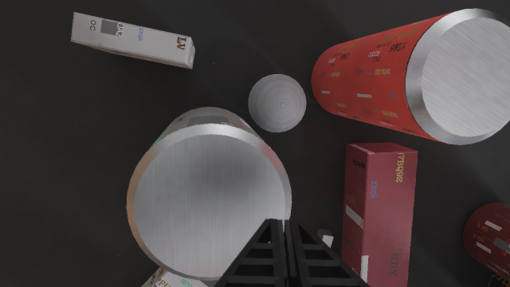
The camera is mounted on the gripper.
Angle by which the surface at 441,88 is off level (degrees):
0
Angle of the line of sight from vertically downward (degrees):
13
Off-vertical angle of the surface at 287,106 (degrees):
82
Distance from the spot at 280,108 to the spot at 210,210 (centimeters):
9.2
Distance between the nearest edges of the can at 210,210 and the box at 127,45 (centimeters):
2.7
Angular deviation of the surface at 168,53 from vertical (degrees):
90
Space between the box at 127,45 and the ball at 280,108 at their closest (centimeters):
4.2
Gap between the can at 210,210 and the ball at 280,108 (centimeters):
0.4
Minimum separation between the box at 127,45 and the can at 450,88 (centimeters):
8.5
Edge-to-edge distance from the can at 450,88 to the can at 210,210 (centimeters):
5.2
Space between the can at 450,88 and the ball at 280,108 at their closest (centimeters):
1.1
